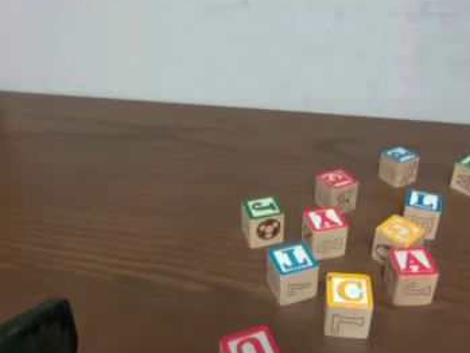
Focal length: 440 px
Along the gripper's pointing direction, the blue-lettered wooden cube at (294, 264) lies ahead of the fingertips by 178 mm.
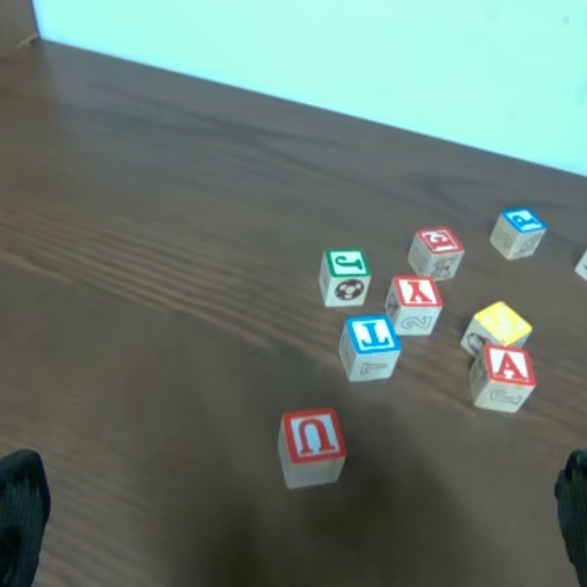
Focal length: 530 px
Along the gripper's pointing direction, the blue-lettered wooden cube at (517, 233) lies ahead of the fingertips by 342 mm.
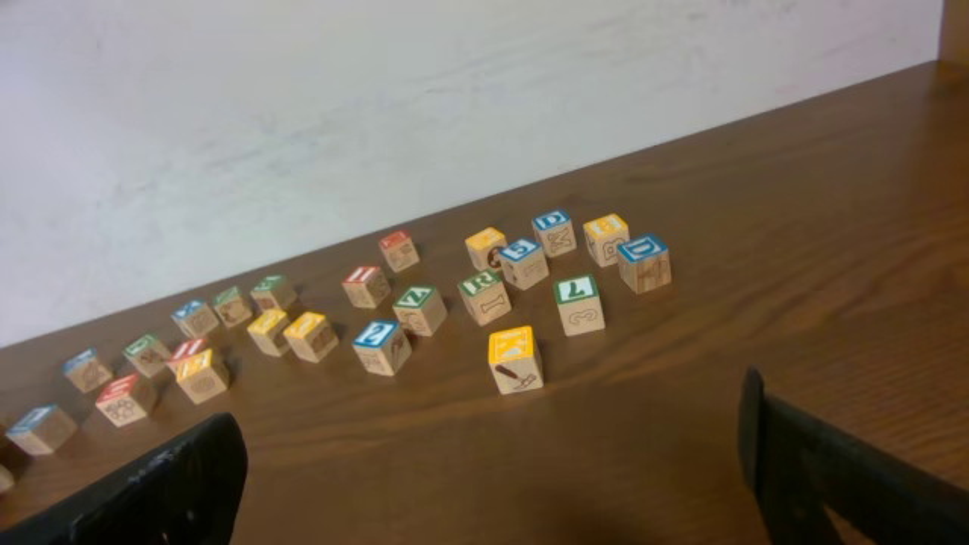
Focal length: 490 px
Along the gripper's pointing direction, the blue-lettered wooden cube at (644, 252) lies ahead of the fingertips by 273 mm.
